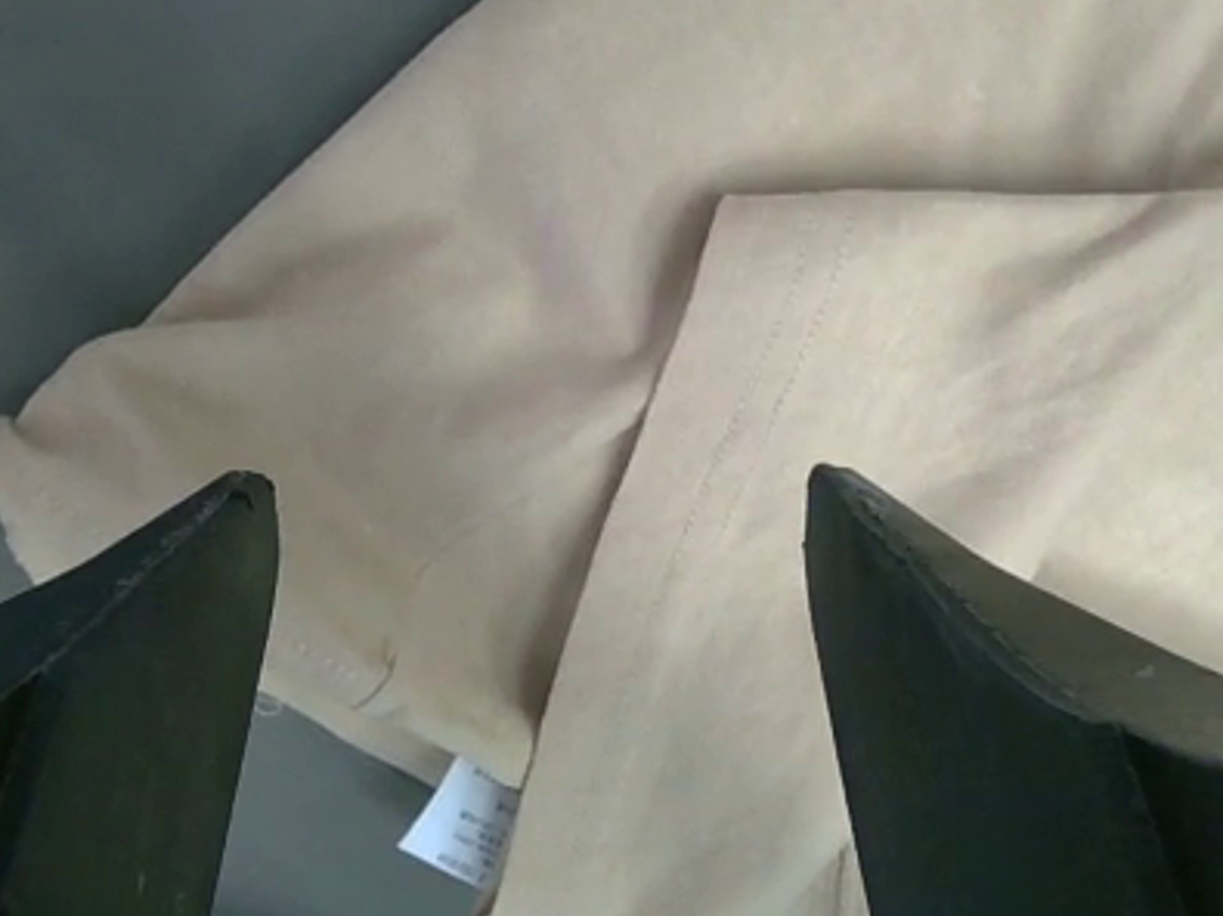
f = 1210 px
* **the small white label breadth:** 2.0 centimetres
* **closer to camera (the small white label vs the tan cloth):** The tan cloth
